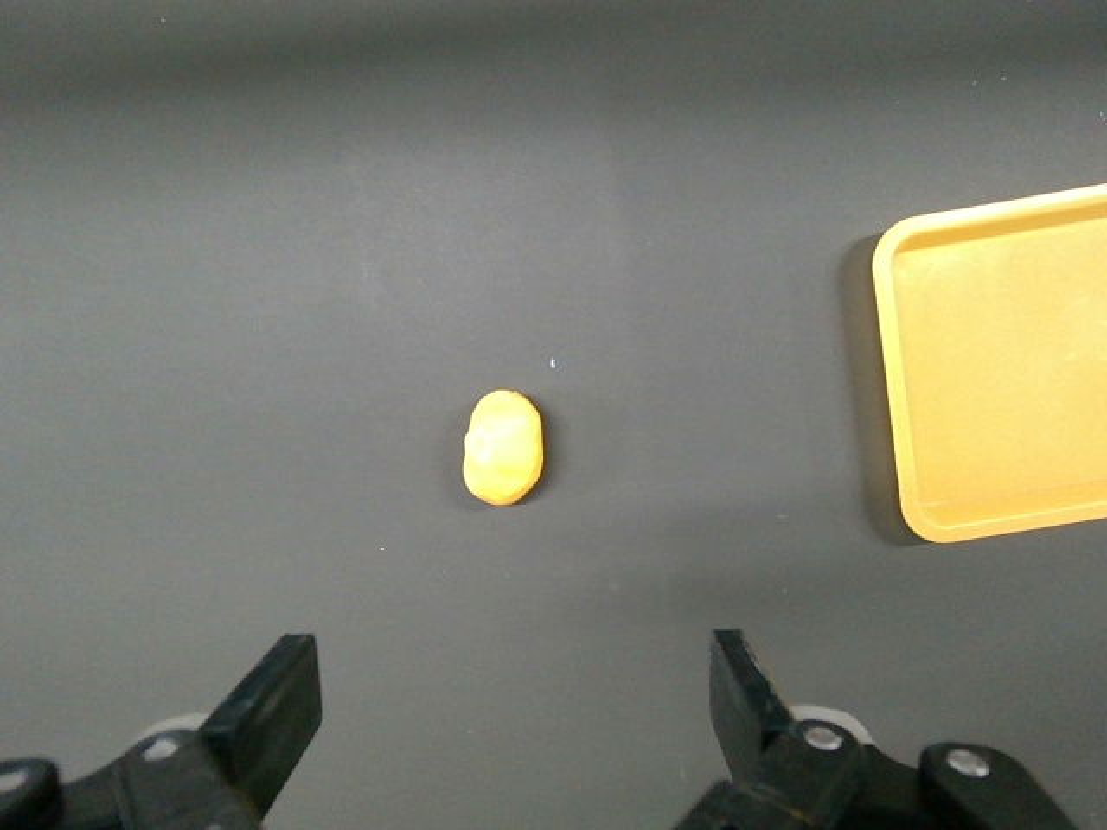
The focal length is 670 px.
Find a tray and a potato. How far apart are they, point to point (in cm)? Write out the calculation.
Tray: at (1004, 372), depth ~ 55.0 cm
Potato: at (504, 448), depth ~ 51.3 cm
Offset across the image ~ 41.5 cm
Depth offset = 55.0 - 51.3 = 3.7 cm
Straight-line distance = sqrt(offset across the image**2 + depth offset**2) = sqrt(41.5**2 + 3.7**2) = 41.7 cm
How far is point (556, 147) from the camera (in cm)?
54.4
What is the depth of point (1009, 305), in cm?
54.5
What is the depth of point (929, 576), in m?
0.57
